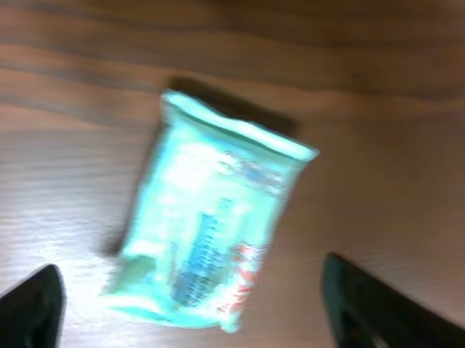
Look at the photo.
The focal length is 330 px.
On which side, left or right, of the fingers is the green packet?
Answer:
right
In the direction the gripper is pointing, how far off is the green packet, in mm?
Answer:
86 millimetres
